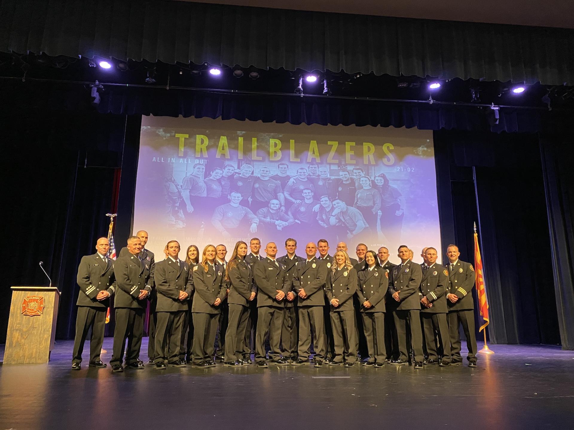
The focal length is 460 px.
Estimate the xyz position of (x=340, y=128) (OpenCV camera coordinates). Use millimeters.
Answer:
(926, -1486, 7828)

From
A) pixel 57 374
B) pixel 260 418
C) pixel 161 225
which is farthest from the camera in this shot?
pixel 161 225

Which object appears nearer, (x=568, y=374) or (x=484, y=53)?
(x=568, y=374)

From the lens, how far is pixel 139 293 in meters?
4.70

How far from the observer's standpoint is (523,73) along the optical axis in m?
6.25

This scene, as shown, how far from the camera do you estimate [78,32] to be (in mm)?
5637

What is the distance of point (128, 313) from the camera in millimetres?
4711

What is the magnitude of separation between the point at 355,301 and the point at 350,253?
5.30 feet

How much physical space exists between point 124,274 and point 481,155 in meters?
6.56

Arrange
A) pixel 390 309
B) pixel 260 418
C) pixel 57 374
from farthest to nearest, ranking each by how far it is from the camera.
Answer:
pixel 390 309 > pixel 57 374 > pixel 260 418

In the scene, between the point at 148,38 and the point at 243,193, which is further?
the point at 243,193

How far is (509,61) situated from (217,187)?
4.58 m

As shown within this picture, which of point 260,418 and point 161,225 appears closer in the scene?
point 260,418

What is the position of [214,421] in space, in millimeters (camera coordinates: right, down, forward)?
(-402, 1150, 2537)

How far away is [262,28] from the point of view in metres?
5.97

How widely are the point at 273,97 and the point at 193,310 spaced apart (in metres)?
3.99

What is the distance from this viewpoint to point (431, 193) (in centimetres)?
762

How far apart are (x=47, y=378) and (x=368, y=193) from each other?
5.16m

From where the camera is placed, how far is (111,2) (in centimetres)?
575

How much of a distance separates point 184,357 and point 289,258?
66.9 inches

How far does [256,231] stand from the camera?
705cm

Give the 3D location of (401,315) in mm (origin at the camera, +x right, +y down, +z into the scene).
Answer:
(1342, 1178, 5324)

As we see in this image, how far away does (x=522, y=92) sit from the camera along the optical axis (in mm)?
7355
